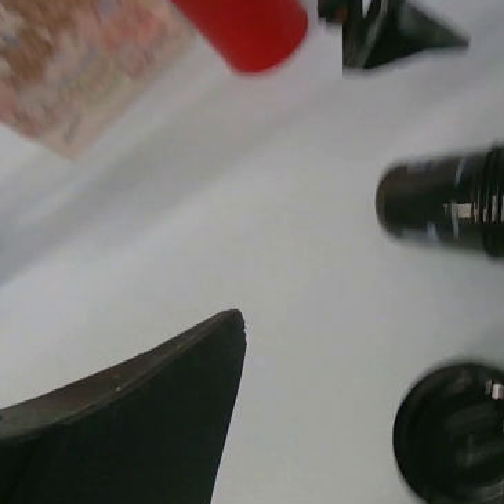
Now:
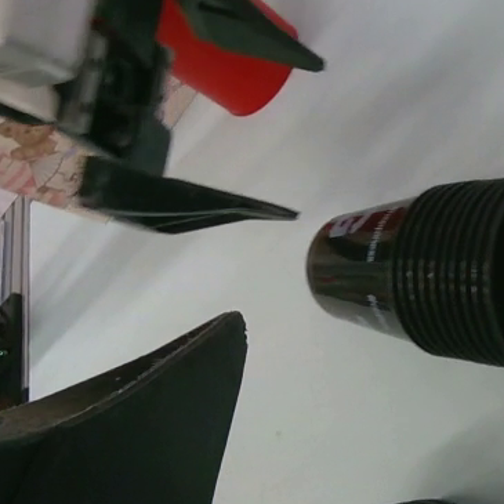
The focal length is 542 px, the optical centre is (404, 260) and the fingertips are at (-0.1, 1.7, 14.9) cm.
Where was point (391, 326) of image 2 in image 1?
[468, 240]
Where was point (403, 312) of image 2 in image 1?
[486, 229]
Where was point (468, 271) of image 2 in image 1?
out of view
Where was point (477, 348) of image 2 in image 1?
out of view
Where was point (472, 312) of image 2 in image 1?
out of view
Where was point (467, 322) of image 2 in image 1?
out of view
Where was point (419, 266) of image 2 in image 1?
[503, 199]
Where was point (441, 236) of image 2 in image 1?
out of view
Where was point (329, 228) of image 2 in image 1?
[404, 168]
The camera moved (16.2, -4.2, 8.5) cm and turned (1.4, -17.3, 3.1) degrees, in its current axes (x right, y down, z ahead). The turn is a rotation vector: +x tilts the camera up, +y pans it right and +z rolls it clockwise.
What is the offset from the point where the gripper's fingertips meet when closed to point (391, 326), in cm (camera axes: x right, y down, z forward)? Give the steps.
Same point in image 1: (468, 240)
Lens distortion: small
Without the rotation = (468, 240) rotated by (-1.4, 17.3, -3.1) degrees = (645, 244)
Shift in x = 645 - 391 = 254 px
Pixels from centre = 645 - 404 = 241 px
Depth = (focal length * move right - pixels from centre * move ahead) / shift = (542 * 16.2 - 241 * 8.5) / 254 = (8780.4 - 2048.5) / 254 = 6731.9 / 254 = 26.5 cm
Right of the camera = (x - centre x) * depth / focal length = (391 - 404) * 26.5 / 542 = -0.6 cm
Down from the camera = (y - centre y) * depth / focal length = (326 - 260) * 26.5 / 542 = 3.2 cm
From the fingertips = (right, down, depth) - fingertips = (-0.6, 3.2, 26.5) - (-0.1, 1.7, 14.9) = (-0.5, 1.5, 11.6) cm
Is that point where the fingertips would close? no
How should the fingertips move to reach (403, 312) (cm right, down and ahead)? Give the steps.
Same point in image 1: (486, 229)
Lens distortion: small
Without the rotation = (486, 229) rotated by (-1.4, 17.3, -3.1) degrees = (665, 230)
Shift in x = 665 - 403 = 262 px
Pixels from centre = 665 - 404 = 261 px
Depth = (focal length * move right - pixels from centre * move ahead) / shift = (542 * 16.2 - 261 * 8.5) / 262 = (8780.4 - 2218.5) / 262 = 6561.9 / 262 = 25.0 cm
Right of the camera = (x - centre x) * depth / focal length = (403 - 404) * 25.0 / 542 = 0.0 cm
Down from the camera = (y - centre y) * depth / focal length = (312 - 260) * 25.0 / 542 = 2.4 cm
From the fingertips = (right, down, depth) - fingertips = (0.0, 2.4, 25.0) - (-0.1, 1.7, 14.9) = (0.1, 0.7, 10.1) cm
Is that point where the fingertips would close? no
